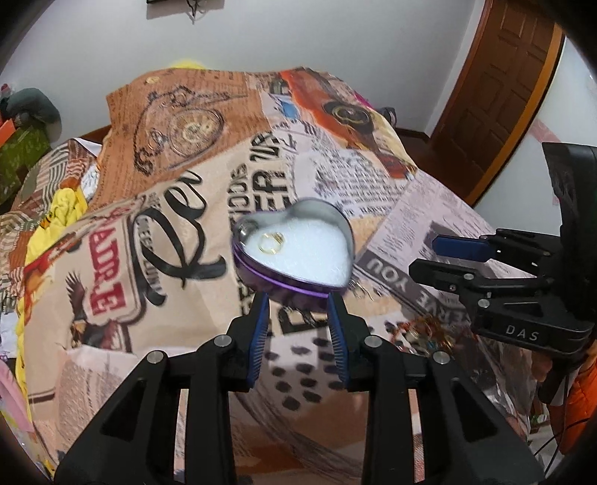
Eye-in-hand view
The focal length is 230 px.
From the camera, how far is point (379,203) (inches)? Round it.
about 11 inches
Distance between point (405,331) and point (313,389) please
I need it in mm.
about 90 millimetres
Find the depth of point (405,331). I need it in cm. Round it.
about 16 centimetres
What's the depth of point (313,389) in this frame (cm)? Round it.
about 12 centimetres
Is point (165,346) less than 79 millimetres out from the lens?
nope
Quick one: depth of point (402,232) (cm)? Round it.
about 24 centimetres
